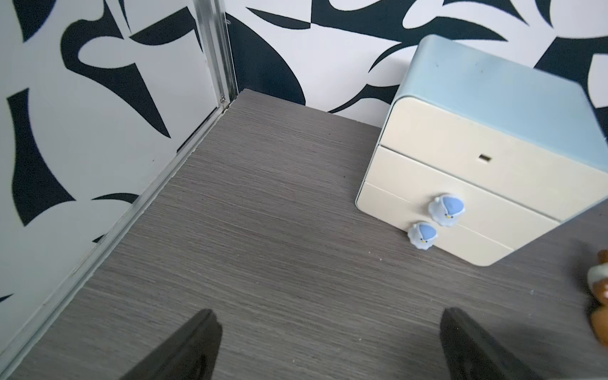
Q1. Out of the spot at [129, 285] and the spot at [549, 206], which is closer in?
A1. spot at [549, 206]

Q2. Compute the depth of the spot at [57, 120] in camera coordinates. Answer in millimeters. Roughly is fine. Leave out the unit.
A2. 251

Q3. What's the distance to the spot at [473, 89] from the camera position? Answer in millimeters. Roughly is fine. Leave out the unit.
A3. 196

